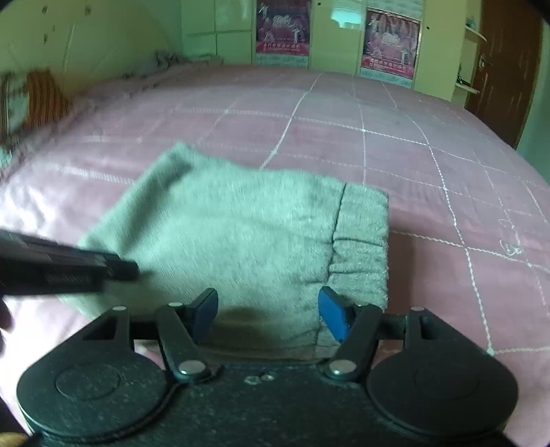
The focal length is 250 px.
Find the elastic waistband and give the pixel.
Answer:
(361, 241)

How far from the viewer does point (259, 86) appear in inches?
29.18

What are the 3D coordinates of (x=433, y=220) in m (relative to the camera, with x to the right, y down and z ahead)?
(0.220, -0.015, 0.288)

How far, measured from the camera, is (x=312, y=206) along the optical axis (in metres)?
0.238

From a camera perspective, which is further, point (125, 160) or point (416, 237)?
point (125, 160)

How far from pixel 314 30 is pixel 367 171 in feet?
5.165

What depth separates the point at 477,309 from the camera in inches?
7.54

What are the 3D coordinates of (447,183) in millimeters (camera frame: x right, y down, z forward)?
(308, -83, 353)

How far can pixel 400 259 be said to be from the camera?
0.242 metres

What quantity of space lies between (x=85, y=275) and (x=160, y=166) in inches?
7.78

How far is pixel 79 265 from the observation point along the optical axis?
128mm

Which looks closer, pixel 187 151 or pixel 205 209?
pixel 205 209

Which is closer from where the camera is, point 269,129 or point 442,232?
point 442,232

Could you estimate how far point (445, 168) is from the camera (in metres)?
0.386

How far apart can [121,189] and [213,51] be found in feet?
5.921

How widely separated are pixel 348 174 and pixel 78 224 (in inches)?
15.24

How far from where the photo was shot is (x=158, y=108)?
0.594 meters

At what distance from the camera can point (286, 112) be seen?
530mm
